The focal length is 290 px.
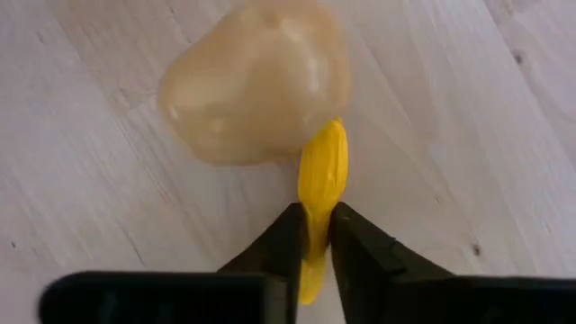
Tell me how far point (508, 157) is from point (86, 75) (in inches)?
6.10

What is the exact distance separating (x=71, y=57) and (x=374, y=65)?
0.11 meters

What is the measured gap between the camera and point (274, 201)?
104 millimetres

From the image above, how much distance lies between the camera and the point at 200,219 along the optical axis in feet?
0.34

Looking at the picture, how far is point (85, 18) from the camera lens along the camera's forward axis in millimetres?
100

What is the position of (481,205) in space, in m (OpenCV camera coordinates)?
(0.071, 0.015, 0.108)

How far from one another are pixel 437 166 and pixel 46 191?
0.460 feet

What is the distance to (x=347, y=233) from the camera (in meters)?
0.08

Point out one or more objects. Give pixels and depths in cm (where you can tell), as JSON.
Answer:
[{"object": "yellow banana", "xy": [321, 175], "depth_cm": 9.3}, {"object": "tan potato", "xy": [256, 82]}]

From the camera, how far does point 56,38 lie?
0.326 feet

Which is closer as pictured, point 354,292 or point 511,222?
point 354,292

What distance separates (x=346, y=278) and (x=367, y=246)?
1.6cm

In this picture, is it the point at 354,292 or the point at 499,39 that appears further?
the point at 499,39

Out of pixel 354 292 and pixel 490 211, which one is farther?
pixel 490 211

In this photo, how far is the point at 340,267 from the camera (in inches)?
3.40

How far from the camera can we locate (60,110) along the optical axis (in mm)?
100

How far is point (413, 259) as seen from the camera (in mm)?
64

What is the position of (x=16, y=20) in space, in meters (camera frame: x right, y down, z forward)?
(-0.093, -0.049, 0.099)
